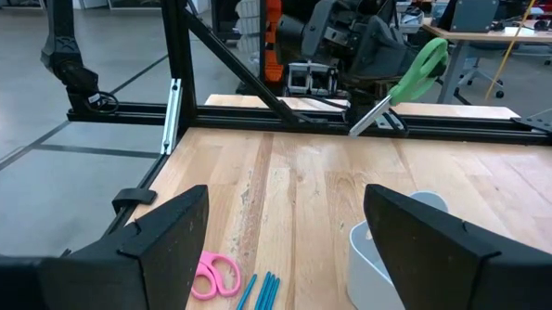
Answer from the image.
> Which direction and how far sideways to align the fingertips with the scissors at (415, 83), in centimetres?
right: 12 centimetres
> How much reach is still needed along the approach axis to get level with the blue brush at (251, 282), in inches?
~6 inches
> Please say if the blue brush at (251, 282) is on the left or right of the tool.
left
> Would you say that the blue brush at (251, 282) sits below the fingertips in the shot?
yes
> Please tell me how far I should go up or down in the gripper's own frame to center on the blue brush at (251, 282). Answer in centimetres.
down: 20 centimetres
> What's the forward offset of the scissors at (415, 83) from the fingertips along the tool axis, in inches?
~6 inches
